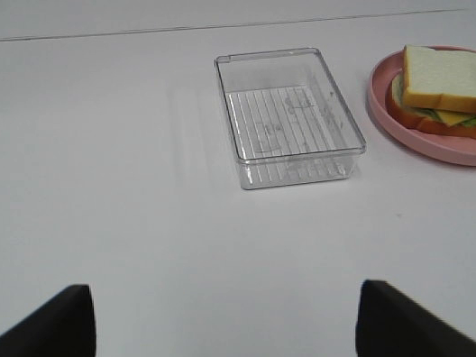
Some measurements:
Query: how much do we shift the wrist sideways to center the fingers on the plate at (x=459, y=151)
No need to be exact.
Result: right 26 centimetres
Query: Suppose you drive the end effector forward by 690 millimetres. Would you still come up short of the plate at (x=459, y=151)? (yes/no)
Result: no
